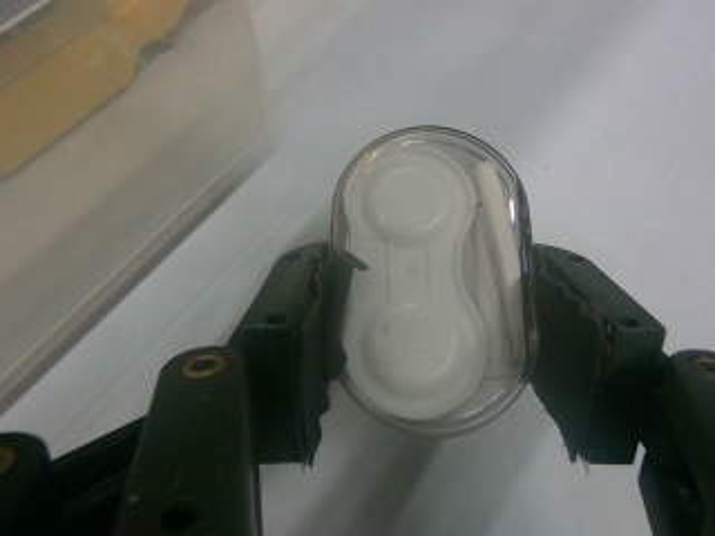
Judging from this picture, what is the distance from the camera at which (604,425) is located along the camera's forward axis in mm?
69

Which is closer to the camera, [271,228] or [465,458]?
[465,458]

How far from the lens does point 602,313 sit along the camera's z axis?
0.07 metres

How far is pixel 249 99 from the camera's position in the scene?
0.17 m

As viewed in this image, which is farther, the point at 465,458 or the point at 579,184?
the point at 579,184

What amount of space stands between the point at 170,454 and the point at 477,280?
0.06m

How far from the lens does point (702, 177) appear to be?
15.3cm

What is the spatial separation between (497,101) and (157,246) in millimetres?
121

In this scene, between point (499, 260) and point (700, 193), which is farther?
point (700, 193)

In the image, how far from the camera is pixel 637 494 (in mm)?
117

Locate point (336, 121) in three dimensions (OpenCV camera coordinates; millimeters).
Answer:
(-7, -49, 163)

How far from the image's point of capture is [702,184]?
0.15 metres

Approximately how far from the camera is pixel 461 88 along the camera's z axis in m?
0.17

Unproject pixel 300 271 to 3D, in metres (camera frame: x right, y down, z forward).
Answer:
(-0.010, 0.001, 0.090)

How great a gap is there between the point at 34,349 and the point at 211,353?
0.304ft

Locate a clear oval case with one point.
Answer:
(430, 278)

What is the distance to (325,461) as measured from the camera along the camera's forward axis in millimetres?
122

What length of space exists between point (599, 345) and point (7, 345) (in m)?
0.15
